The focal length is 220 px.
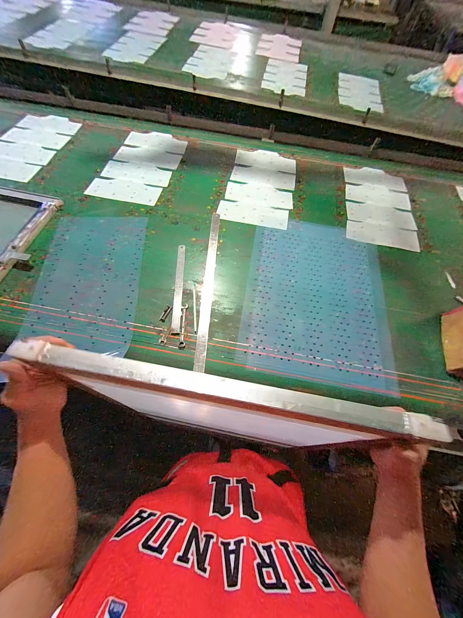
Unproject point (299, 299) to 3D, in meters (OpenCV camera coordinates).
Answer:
(0.226, -0.030, 0.742)

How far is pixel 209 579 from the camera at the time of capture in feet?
0.727

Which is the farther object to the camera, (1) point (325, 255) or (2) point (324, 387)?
(1) point (325, 255)

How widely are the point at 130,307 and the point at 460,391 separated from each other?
95.2cm

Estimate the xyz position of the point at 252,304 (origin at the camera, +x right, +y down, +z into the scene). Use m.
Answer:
(0.067, -0.014, 0.725)

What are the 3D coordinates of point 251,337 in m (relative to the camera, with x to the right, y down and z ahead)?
(0.059, 0.085, 0.672)

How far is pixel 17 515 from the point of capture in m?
0.309

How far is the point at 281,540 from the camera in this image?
0.283 metres

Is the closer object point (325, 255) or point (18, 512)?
point (18, 512)

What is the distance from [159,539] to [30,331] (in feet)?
2.114

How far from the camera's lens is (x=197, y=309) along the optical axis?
70.1 cm

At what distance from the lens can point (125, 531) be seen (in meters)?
0.264

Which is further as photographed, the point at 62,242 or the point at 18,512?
the point at 62,242

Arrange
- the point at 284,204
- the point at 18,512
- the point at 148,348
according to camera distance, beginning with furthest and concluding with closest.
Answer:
the point at 284,204 > the point at 148,348 > the point at 18,512

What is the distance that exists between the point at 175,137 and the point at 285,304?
96.1 centimetres

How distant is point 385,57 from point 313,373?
2295mm

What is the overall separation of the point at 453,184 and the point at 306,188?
2.364ft

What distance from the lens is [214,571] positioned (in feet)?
0.758

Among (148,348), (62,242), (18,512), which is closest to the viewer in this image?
(18,512)

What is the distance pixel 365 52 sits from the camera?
5.203ft

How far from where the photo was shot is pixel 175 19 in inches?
66.91

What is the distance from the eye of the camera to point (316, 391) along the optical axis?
61.5 centimetres

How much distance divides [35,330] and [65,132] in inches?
37.79
